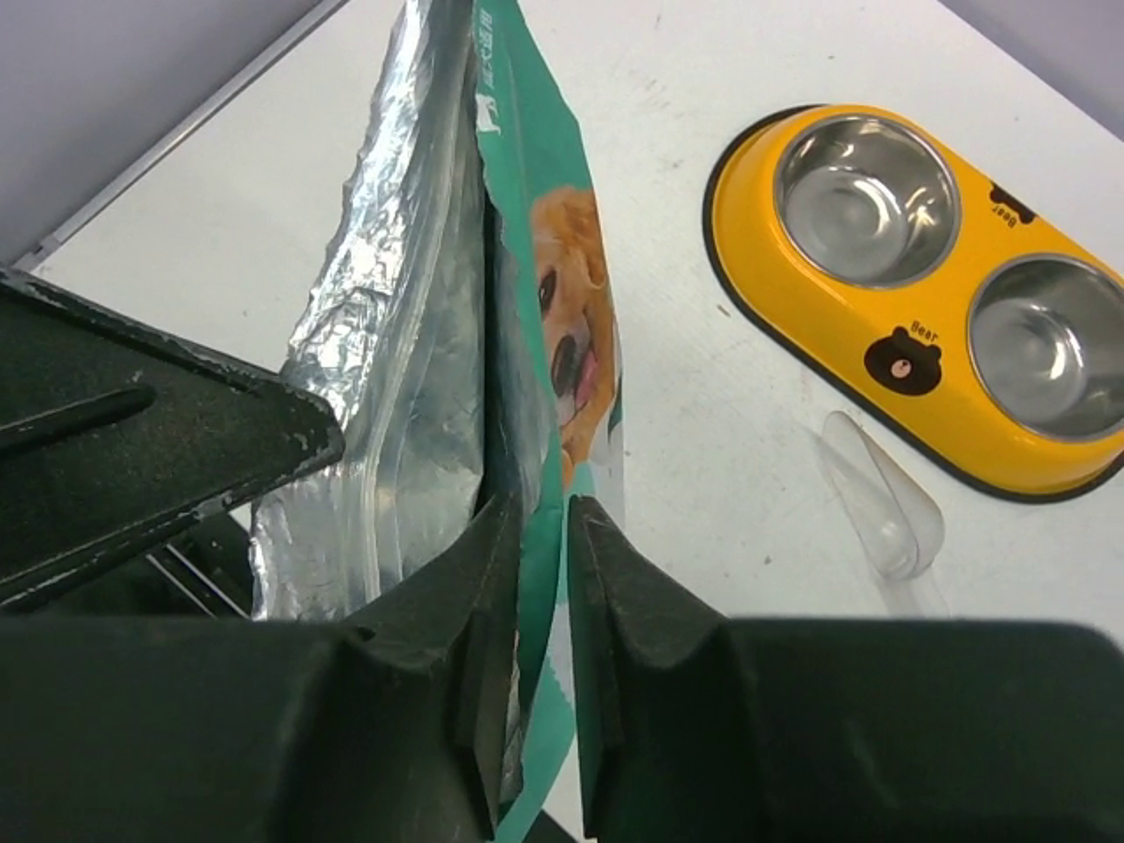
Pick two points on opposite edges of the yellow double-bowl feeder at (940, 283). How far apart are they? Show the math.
Actual size ~ 18.5 cm
Opposite edges: (855, 397), (1007, 195)
Size in the image = sqrt((1007 - 855)**2 + (397 - 195)**2) = 253 px
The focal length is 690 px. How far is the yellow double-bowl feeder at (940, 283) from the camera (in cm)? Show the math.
Distance from the camera = focal length * actual size / size in the image = 690 * 18.5 / 253 = 50.5 cm
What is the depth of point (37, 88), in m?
0.463
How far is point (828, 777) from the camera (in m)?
0.029
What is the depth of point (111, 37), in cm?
47.8
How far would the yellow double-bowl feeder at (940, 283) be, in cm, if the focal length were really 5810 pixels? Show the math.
Distance from the camera = focal length * actual size / size in the image = 5810 * 18.5 / 253 = 424.8 cm
